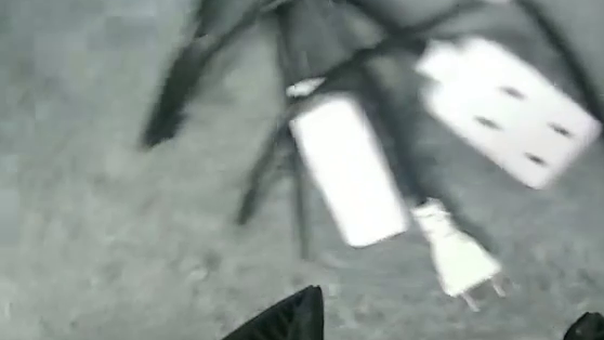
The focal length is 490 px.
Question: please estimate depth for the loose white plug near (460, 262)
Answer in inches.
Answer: Roughly 8.3 in from the viewpoint.

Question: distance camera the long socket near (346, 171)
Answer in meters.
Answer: Approximately 0.190 m.

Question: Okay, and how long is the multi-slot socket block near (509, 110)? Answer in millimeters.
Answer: I make the multi-slot socket block near (509, 110) about 73 mm.

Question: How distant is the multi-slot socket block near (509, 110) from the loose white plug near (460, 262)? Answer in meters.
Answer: That's roughly 0.066 m.

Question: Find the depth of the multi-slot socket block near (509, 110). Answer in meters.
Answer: 0.183 m or so.

